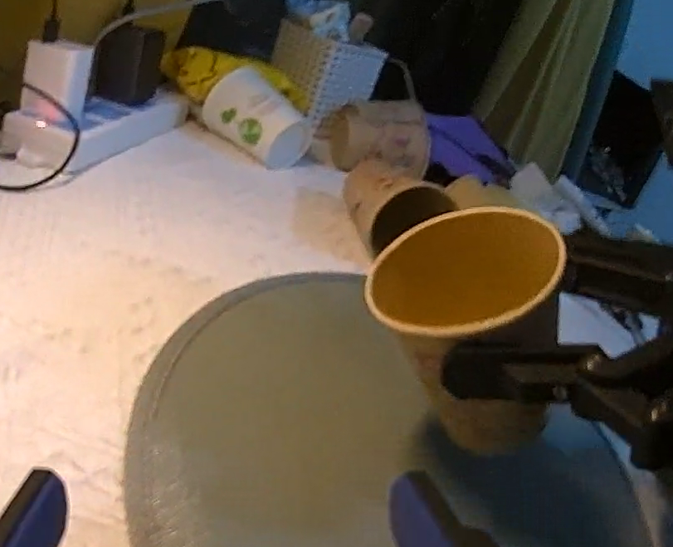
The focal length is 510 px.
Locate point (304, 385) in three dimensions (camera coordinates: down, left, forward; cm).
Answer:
(5.2, 1.4, 23.5)

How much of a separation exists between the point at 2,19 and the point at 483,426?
0.395 metres

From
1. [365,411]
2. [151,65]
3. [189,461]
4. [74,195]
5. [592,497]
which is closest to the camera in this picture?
[189,461]

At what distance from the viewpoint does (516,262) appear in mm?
202

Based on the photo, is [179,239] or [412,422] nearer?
[412,422]

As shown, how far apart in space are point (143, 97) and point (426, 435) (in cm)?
34.5

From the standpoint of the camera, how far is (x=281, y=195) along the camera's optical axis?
1.344 feet

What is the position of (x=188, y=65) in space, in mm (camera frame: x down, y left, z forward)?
(-206, 132, 450)

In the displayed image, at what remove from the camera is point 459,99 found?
1.199 meters

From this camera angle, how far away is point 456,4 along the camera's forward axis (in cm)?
107.7

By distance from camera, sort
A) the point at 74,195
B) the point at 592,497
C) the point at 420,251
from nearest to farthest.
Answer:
the point at 420,251
the point at 592,497
the point at 74,195

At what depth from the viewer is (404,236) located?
204mm

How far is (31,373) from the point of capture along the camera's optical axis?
0.570ft

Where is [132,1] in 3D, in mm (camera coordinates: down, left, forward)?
(-232, 151, 353)

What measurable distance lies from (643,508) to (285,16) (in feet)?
1.888

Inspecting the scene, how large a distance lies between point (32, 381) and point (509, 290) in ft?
0.653

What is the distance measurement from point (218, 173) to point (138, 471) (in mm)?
288

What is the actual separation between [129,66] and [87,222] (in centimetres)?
17.1

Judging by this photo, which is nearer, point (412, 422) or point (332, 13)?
point (412, 422)

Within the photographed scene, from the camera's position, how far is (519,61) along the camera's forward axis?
3.638ft

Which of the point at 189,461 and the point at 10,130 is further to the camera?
the point at 10,130

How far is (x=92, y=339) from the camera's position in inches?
8.03

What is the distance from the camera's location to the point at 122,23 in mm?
355
